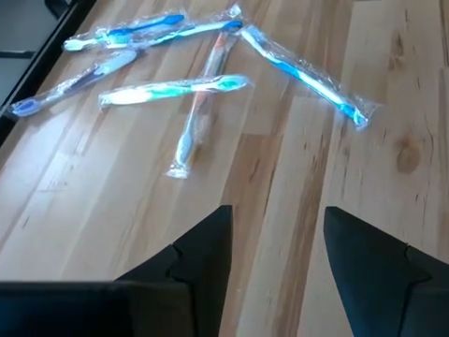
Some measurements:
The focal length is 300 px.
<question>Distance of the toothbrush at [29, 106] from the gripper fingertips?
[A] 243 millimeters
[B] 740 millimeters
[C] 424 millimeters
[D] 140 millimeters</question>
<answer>C</answer>
